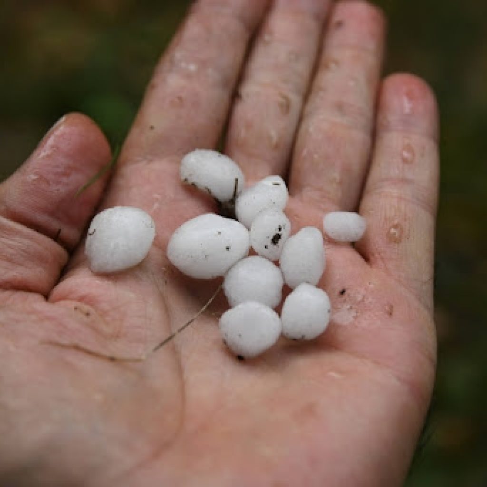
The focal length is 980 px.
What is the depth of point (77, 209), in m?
0.224
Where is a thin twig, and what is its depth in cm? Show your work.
Pixel: (189, 321)
Opposite edges: (152, 352), (222, 285)
Apparent size = √((222 - 152)² + (352 - 285)²) = 97 px
Real size ≈ 2.0 cm
Distance = focal length × real size / apparent size = 980 × 2.0 / 97 = 20.2 cm
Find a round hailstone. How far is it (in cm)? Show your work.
Pixel: (208, 245)
Opposite edges: (168, 256), (248, 236)
Apparent size = √((248 - 168)² + (256 - 236)²) = 82 px
Real size ≈ 1.8 cm
Distance = focal length × real size / apparent size = 980 × 1.8 / 82 = 21.5 cm
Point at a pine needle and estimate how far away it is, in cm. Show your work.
Pixel: (100, 171)
Opposite edges: (75, 197), (120, 145)
Apparent size = √((120 - 75)² + (197 - 145)²) = 69 px
Real size ≈ 1.6 cm
Distance = focal length × real size / apparent size = 980 × 1.6 / 69 = 22.7 cm
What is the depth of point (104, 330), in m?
0.194
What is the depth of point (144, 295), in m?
0.205
